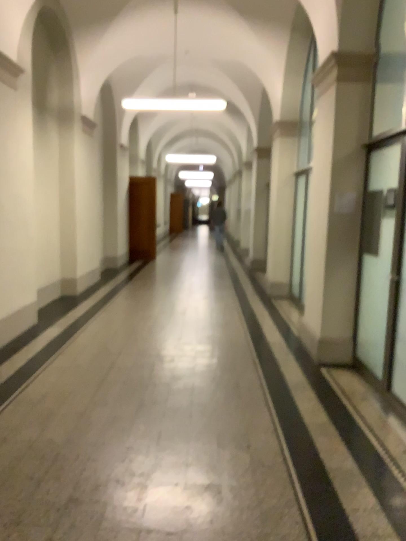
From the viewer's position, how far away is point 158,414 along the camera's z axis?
3.39 metres

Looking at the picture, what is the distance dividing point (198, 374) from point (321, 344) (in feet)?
4.42

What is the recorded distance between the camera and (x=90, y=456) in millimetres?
2814

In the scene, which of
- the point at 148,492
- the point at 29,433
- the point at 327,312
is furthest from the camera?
the point at 327,312

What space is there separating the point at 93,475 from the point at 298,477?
1177 mm

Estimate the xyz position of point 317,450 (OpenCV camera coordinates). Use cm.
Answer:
(73, 117, 295)

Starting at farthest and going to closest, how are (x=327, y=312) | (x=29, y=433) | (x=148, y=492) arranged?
1. (x=327, y=312)
2. (x=29, y=433)
3. (x=148, y=492)

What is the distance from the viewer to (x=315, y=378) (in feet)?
13.9

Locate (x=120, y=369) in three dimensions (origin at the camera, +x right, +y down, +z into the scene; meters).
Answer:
(-0.77, 0.94, 4.26)

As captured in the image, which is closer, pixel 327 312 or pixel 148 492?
pixel 148 492

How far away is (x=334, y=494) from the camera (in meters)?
2.50

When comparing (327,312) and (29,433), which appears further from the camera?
(327,312)

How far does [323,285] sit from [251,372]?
46.7 inches

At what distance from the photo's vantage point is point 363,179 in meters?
4.64

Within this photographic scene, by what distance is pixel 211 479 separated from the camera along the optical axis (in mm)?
2613

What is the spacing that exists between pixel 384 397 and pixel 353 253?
1.45 m

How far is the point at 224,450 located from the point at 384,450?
1048mm

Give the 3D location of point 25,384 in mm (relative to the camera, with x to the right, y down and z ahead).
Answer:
(-1509, 979, 3877)

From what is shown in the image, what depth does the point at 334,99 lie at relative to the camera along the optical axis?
447cm

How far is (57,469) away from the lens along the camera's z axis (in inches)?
105

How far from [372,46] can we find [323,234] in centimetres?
184

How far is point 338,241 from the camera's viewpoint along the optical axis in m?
4.59
